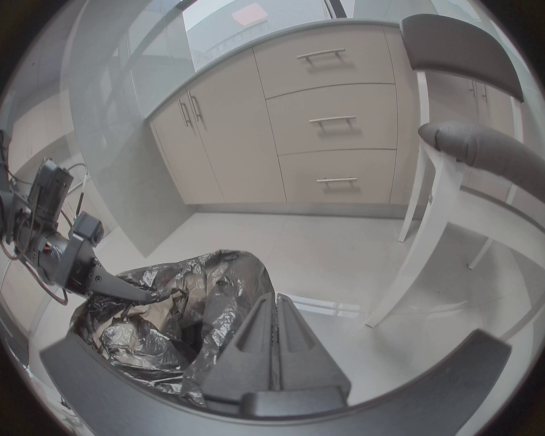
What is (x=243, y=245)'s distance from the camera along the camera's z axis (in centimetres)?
67.0

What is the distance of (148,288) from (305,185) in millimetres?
597

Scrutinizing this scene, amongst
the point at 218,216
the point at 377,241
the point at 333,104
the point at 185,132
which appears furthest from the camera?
the point at 218,216

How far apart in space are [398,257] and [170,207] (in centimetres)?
127.5

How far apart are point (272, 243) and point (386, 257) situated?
465 millimetres

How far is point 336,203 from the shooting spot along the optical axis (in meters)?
0.658

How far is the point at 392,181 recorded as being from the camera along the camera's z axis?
454 mm

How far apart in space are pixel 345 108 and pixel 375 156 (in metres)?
0.195

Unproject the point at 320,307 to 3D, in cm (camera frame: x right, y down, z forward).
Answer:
(13.9, 25.8, 37.3)

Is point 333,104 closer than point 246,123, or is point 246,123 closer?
point 333,104

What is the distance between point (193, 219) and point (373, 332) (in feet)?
3.798

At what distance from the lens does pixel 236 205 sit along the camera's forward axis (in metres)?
0.905

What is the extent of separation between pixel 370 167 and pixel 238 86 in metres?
0.587

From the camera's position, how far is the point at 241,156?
0.624 m

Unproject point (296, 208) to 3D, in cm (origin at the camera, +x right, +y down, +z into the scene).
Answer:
(12.6, -5.2, 75.9)

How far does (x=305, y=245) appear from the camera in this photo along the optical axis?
0.593 m

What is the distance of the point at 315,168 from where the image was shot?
1.794ft

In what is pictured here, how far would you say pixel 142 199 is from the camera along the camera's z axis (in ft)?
2.319

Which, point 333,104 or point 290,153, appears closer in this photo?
point 333,104

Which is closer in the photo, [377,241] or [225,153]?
[377,241]

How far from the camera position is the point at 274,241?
2.134 feet

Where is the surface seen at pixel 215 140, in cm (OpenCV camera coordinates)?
(-27.0, -36.5, 61.6)

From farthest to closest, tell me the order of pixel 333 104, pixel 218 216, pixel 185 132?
pixel 218 216 > pixel 185 132 > pixel 333 104
